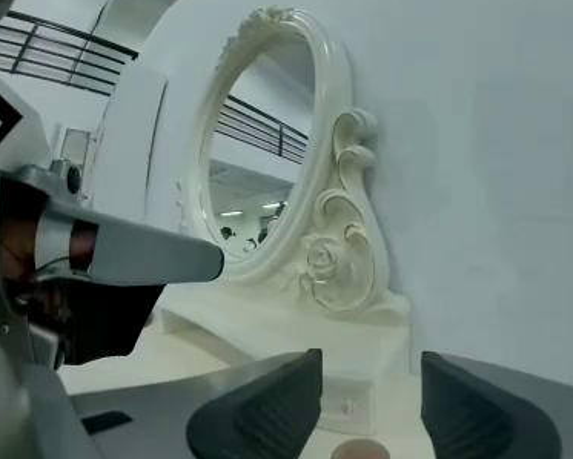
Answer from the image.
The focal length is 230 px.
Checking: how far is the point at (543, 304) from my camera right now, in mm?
About 158 millimeters from the camera.
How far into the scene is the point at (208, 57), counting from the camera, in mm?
About 828 millimeters from the camera.
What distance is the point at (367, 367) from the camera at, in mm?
About 190 millimeters.
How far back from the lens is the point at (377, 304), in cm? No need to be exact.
29 centimeters.
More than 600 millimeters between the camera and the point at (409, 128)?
no
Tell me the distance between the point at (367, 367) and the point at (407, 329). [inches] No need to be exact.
Just about 5 inches.
